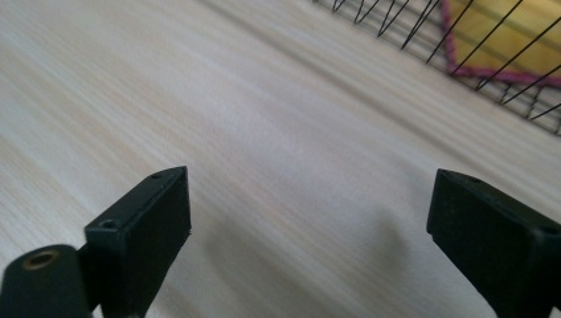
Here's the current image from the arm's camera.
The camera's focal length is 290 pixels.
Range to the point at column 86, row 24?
14.6 cm
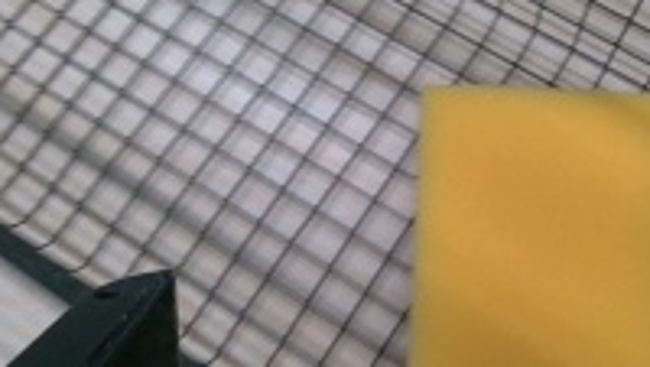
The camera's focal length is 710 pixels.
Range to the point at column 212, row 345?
21.3 cm
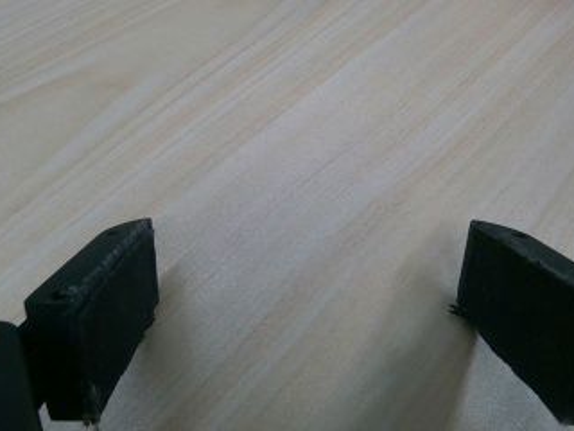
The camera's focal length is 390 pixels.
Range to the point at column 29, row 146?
13.1 cm
